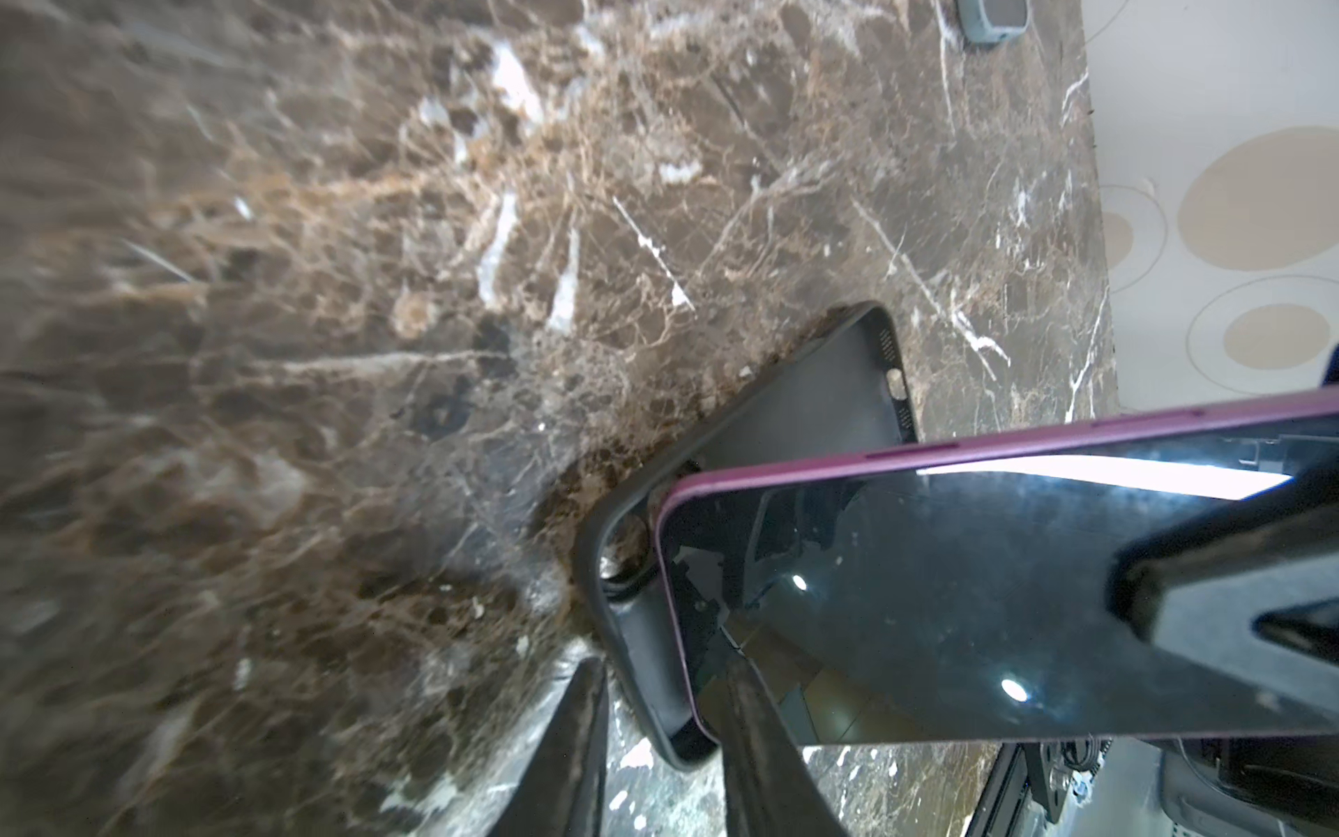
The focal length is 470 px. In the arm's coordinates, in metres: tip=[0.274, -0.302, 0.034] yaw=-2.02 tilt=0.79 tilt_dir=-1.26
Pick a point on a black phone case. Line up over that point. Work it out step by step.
Black phone case: at (858, 420)
Spot straight below the gripper: (617, 661)
Offset right in the image: about 0.104 m
Offset up in the image: about 0.054 m
Image right, in the arm's axes = (cos(yaw), sin(yaw)) = (cos(-2.02), sin(-2.02)) = (-0.434, -0.901)
Image up, in the arm's axes = (-sin(yaw), cos(yaw)) = (0.901, -0.434)
Move = offset right * image right + offset up * image up = 0.104 * (-0.434, -0.901) + 0.054 * (0.901, -0.434) = (0.004, -0.117) m
New position = tip + move = (0.274, -0.302) + (0.004, -0.117) = (0.278, -0.419) m
Length of the move = sqrt(0.004^2 + (-0.117)^2) = 0.117 m
Already lined up (within 0.02 m)? 0.117 >= 0.02, so no
